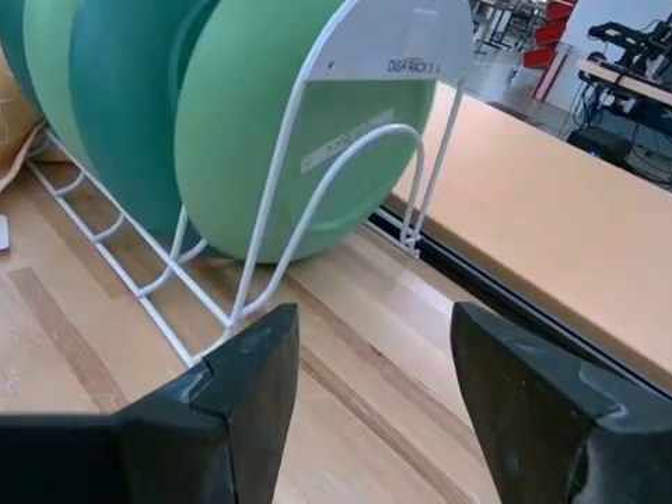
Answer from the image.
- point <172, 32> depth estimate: 24.5 centimetres
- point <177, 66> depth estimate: 25.0 centimetres
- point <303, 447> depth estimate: 26.4 centimetres
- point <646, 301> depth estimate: 53.4 centimetres
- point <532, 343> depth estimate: 8.1 centimetres
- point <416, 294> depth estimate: 41.4 centimetres
